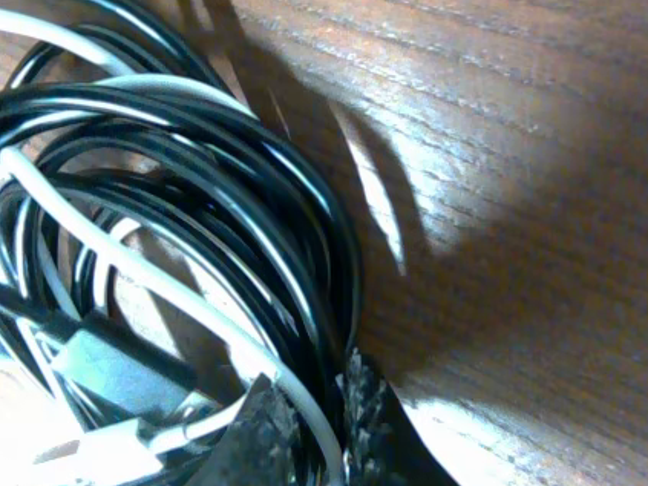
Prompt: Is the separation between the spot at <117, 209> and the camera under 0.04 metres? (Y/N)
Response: N

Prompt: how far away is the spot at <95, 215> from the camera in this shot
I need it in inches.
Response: It's 4.1 inches away.

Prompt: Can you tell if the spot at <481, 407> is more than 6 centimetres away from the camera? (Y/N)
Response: Y

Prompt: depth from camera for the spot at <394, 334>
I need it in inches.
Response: Depth: 3.7 inches.

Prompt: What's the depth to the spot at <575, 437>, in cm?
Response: Depth: 8.7 centimetres.

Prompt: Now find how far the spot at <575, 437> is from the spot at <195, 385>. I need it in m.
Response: Approximately 0.076 metres.

